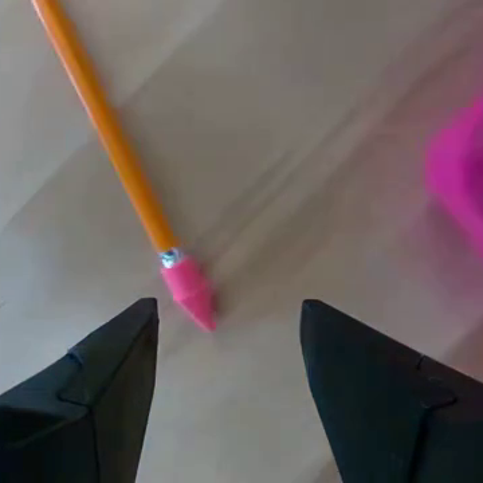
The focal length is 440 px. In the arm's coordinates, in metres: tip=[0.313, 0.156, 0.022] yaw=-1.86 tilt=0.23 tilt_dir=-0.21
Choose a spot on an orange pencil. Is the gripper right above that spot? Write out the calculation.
Orange pencil: pixel (181, 273)
Spot straight below the gripper: (230, 288)
Error right in the image ≈ -0.016 m
Error up in the image ≈ 0.006 m
Image right, in the arm's axes = (cos(yaw), sin(yaw)) = (cos(-1.86), sin(-1.86)) = (-0.285, -0.958)
Image up, in the arm's axes = (-sin(yaw), cos(yaw)) = (0.958, -0.285)
Move = error right * image right + error up * image up = -0.016 * (-0.285, -0.958) + 0.006 * (0.958, -0.285) = (0.010, 0.014) m
New position = tip + move = (0.313, 0.156) + (0.010, 0.014) = (0.323, 0.170) m
Distance to move = sqrt(0.010^2 + 0.014^2) = 0.017 m
Lined up (within 0.02 m)? 0.017 < 0.02, so yes
